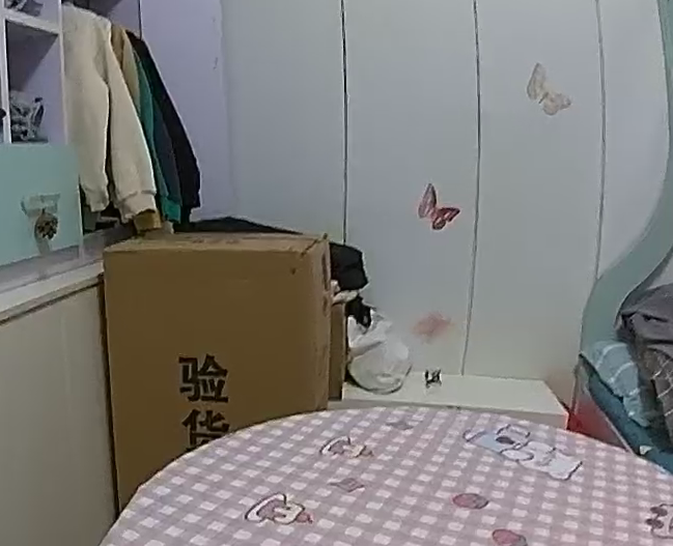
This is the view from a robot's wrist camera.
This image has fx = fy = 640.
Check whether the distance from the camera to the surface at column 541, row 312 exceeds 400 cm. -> No
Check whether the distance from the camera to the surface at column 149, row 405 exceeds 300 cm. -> No
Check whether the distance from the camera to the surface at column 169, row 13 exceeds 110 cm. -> Yes
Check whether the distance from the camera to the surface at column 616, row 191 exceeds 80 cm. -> Yes
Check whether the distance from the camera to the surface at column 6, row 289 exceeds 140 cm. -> No
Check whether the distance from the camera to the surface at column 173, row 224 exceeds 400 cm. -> No
